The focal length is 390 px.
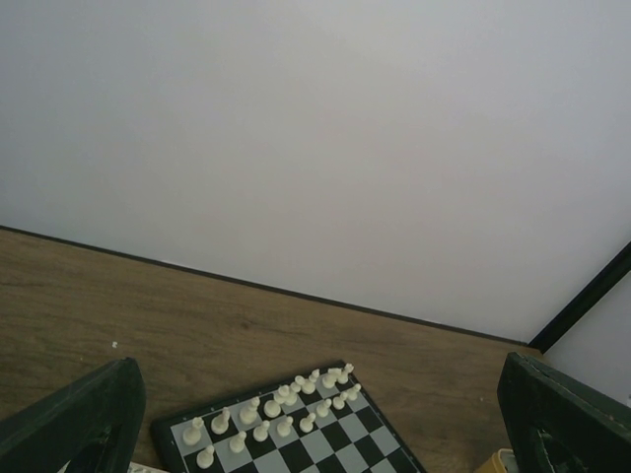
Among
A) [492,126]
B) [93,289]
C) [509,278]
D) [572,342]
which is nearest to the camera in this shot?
[93,289]

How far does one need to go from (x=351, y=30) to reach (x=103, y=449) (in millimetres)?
527

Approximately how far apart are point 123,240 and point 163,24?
0.315m

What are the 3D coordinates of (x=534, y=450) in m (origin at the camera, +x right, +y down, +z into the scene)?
(0.045, 0.045, 0.081)

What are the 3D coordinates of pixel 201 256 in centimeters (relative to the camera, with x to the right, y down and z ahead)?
(-19.4, 2.8, 63.5)

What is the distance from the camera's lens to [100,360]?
428mm

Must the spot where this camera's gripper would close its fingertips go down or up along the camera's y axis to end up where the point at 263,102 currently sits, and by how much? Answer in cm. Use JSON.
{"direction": "up", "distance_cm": 22.0}

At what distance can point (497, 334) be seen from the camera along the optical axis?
91.3 centimetres

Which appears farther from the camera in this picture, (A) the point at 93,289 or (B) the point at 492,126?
(B) the point at 492,126

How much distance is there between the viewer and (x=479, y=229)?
0.722 meters

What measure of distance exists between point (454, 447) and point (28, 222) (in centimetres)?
69.0

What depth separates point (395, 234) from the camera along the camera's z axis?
68.8 centimetres

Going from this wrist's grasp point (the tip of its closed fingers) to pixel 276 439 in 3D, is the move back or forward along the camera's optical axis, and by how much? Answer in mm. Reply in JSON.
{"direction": "forward", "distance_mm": 328}

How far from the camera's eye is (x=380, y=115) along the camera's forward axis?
564 millimetres

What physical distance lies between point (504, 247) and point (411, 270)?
19.4 cm

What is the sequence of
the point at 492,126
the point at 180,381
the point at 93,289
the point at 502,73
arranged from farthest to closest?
the point at 492,126
the point at 502,73
the point at 93,289
the point at 180,381

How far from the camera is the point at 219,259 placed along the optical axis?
645mm

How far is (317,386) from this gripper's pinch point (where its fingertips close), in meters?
0.446

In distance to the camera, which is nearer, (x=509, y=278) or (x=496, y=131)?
(x=496, y=131)

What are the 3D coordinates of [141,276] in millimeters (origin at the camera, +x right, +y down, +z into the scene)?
(-260, 53, 561)

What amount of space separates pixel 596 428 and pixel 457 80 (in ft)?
1.909

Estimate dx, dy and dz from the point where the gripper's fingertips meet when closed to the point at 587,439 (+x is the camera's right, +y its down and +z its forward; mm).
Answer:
(45, -1, -30)

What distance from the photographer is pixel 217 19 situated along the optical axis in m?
0.459

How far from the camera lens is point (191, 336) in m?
0.511

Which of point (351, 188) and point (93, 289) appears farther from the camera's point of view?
point (351, 188)

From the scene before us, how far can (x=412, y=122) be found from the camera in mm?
580

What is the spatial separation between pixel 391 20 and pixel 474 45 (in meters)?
0.130
